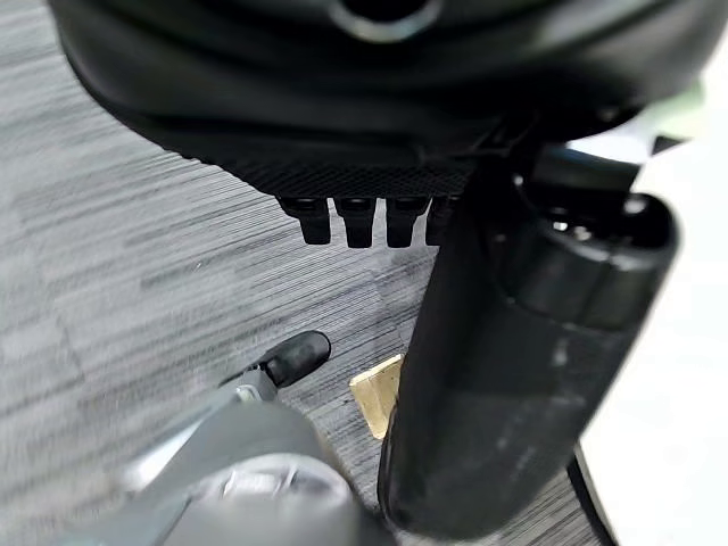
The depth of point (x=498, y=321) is 53mm.
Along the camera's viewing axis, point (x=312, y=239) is 167mm out.
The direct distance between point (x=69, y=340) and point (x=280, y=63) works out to 707mm.
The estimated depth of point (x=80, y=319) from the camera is 556mm.
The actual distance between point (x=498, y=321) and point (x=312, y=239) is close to 128mm.
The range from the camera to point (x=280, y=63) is 45mm.
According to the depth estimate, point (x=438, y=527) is 78mm from the camera.
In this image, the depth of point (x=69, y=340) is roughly 549mm.
